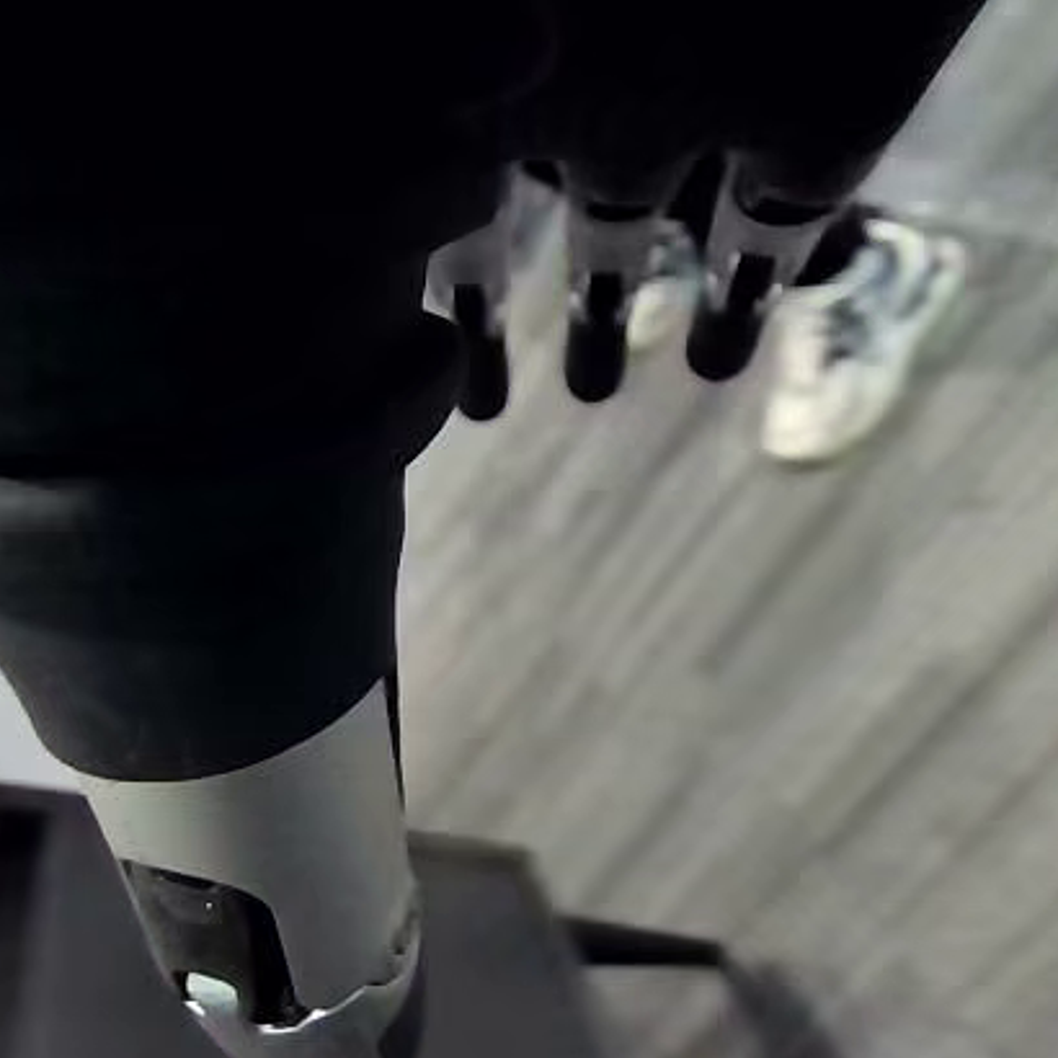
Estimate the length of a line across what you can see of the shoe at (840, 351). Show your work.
Actual size ≈ 22.6 cm
Edges: (782, 460), (907, 228)
Size in pixels = √((907 - 782)² + (460 - 228)²) = 264 px
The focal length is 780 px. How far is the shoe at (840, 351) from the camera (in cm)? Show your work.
Distance = focal length · actual size / size in pixels = 780 · 22.6 / 264 = 66.8 cm
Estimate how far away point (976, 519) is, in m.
0.614
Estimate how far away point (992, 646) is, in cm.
57.8
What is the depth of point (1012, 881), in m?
0.524
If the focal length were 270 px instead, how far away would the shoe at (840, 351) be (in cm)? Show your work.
Distance = focal length · actual size / size in pixels = 270 · 22.6 / 264 = 23.1 cm
